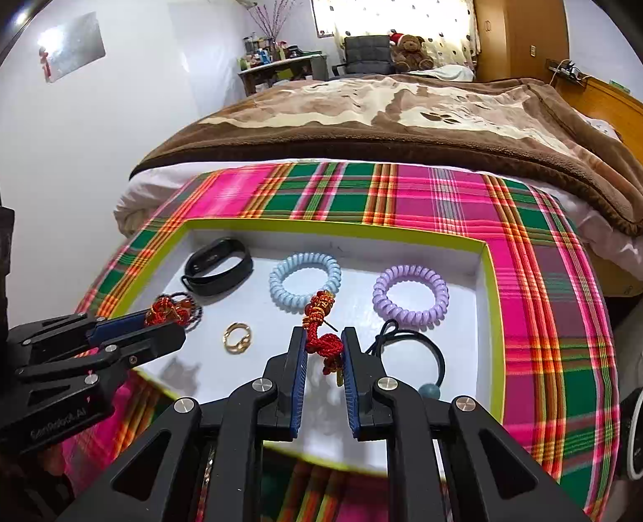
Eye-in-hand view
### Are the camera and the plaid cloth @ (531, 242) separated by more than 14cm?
yes

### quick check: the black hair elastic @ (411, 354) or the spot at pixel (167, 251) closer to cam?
the black hair elastic @ (411, 354)

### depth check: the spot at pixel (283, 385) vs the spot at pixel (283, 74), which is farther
the spot at pixel (283, 74)

